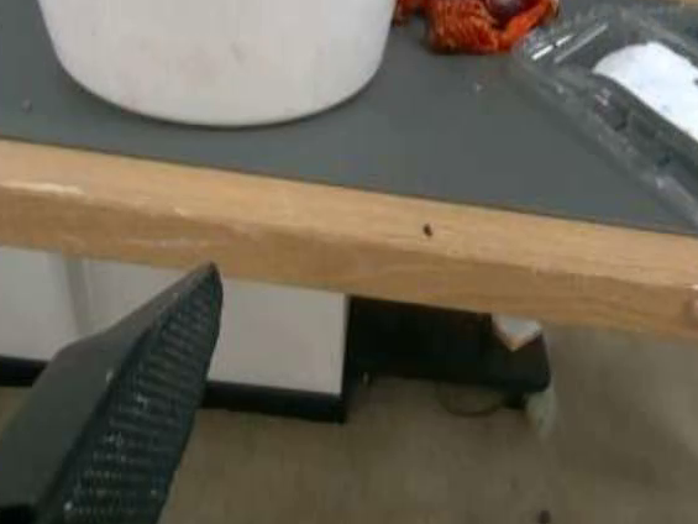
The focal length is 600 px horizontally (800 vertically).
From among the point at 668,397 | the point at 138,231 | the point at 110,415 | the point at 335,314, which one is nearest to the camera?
the point at 110,415

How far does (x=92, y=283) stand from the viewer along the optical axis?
1082 millimetres

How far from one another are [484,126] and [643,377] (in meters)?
1.210

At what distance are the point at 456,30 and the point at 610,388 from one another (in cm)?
110.6

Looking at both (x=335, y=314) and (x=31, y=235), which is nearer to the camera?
(x=31, y=235)

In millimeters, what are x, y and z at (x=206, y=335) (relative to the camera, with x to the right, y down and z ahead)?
(-26, 10, 116)

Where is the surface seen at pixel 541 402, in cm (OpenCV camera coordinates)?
(40.0, 21.8, 122.8)

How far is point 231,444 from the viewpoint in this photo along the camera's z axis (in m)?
1.179

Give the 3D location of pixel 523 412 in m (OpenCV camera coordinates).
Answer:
(0.369, 0.237, 1.255)

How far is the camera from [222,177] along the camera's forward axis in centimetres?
27.1

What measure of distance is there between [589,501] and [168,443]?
1173mm

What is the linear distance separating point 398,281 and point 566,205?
88mm

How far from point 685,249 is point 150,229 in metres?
0.232

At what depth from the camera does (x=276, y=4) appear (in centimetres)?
26.4

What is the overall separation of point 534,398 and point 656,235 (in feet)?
3.354

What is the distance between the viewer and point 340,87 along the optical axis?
1.028 ft

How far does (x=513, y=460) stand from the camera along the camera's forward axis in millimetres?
1172

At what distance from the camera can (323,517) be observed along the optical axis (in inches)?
42.60

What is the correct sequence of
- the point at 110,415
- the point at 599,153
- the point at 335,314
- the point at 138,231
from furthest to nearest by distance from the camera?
the point at 335,314
the point at 599,153
the point at 138,231
the point at 110,415

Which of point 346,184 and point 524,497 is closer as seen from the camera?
point 346,184

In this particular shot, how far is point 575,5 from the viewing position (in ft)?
1.737

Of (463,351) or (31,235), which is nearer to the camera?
(31,235)

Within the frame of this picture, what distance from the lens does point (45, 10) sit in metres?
0.301
